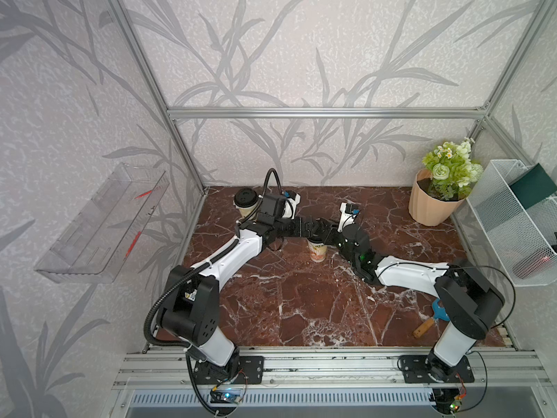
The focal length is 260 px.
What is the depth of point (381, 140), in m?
1.085
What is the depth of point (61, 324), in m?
0.587
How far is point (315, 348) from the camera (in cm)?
81.1
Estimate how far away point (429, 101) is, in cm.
95.4
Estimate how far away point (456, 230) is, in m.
1.106
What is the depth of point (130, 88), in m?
0.798
